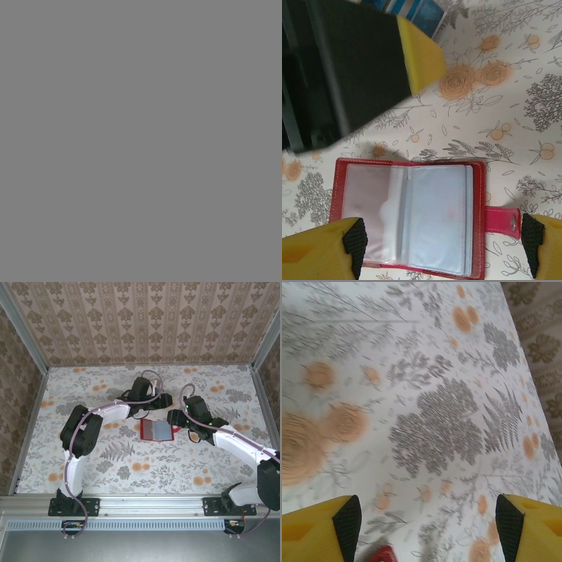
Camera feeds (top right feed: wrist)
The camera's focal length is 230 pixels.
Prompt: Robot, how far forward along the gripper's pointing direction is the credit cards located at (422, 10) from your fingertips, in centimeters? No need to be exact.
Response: 23 centimeters.

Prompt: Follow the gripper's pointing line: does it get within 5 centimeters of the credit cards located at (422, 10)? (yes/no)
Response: No.

